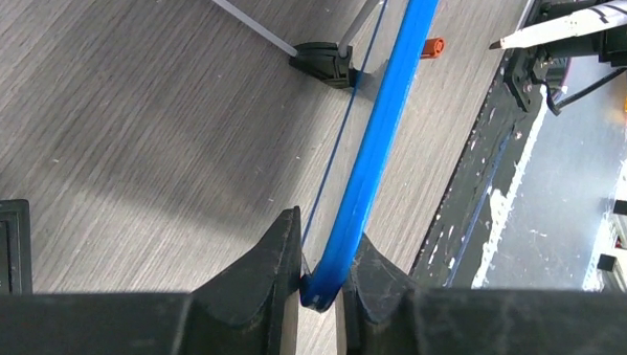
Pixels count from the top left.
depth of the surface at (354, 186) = 9.3 cm
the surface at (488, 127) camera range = 48.1 cm
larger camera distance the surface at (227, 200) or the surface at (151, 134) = the surface at (227, 200)
